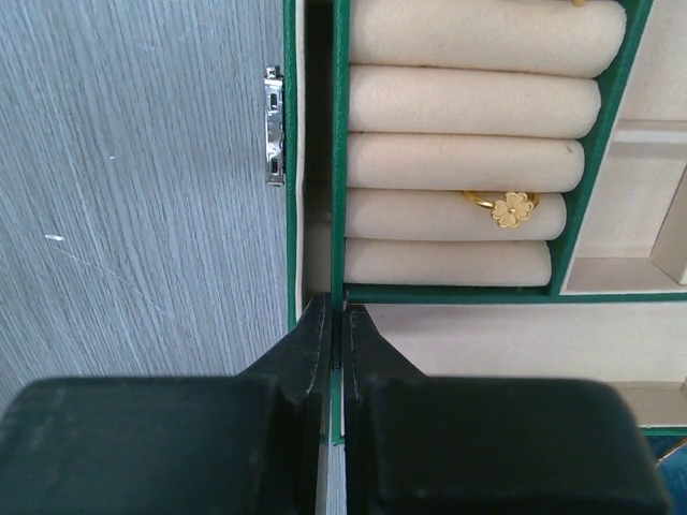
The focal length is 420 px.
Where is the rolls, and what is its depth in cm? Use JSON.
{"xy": [462, 160], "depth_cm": 12.0}
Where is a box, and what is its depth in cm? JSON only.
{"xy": [339, 160], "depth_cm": 11.6}
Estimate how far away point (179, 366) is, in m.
0.25
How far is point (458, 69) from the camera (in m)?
0.12
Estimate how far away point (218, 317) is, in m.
0.23
